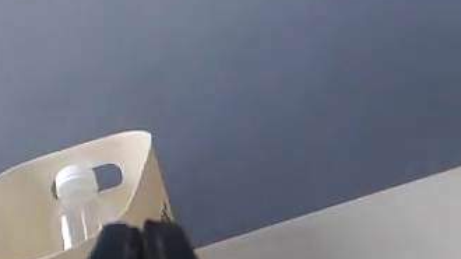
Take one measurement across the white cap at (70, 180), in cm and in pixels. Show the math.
Actual size ≈ 4.2 cm
Edge pixels: (54, 183), (96, 176)
Apparent size = √((96 − 54)² + (183 − 176)²) = 43 px
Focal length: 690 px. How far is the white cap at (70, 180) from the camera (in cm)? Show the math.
Depth = focal length × actual size ÷ apparent size = 690 × 4.2 ÷ 43 = 67.4 cm
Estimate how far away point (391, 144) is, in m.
1.00
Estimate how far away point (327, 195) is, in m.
1.02
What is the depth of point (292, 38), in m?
0.97
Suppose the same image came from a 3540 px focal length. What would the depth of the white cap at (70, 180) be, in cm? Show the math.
Depth = focal length × actual size ÷ apparent size = 3540 × 4.2 ÷ 43 = 345.8 cm
